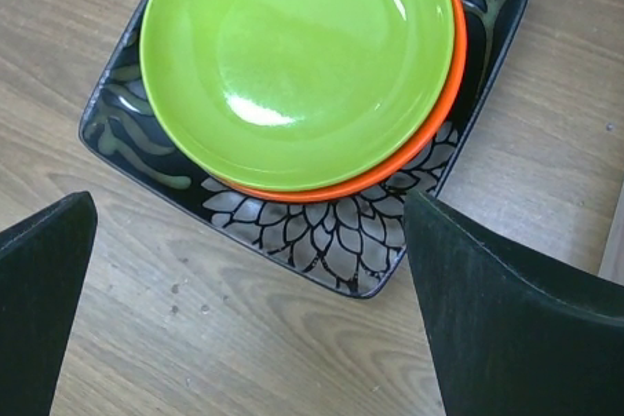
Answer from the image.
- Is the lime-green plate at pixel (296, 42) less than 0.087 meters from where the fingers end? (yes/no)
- No.
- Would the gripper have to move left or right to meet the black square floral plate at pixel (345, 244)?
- For the black square floral plate at pixel (345, 244), it's right.
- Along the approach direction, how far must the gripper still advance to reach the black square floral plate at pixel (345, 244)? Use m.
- 0.052 meters in the pointing direction.
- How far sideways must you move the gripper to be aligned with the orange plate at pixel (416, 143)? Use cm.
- From here, 7.1 centimeters right.
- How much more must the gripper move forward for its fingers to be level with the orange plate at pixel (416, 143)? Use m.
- That'd be 0.067 meters.
